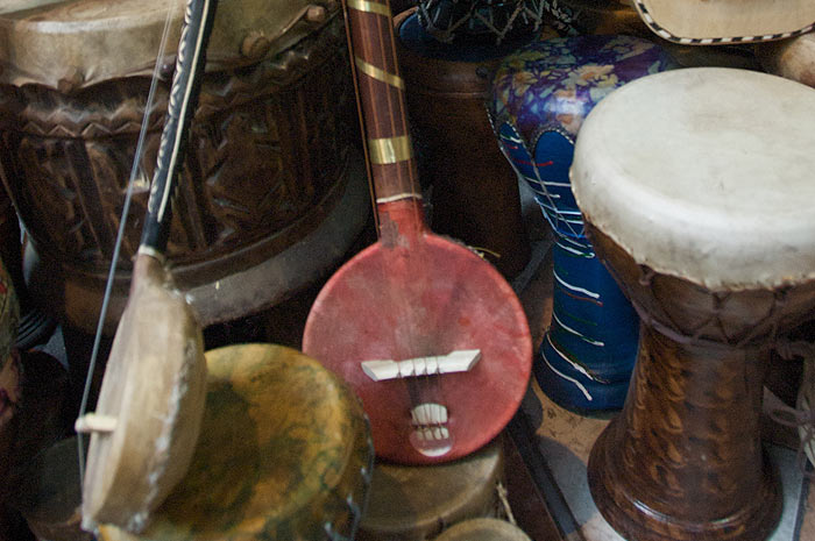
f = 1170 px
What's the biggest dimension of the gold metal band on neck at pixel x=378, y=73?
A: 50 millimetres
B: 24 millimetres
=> A: 50 millimetres
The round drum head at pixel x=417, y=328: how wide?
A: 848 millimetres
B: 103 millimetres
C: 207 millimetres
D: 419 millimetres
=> C: 207 millimetres
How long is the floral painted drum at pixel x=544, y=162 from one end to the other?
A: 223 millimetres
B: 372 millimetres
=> B: 372 millimetres
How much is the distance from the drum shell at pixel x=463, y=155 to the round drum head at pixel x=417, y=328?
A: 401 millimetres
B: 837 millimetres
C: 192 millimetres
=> A: 401 millimetres
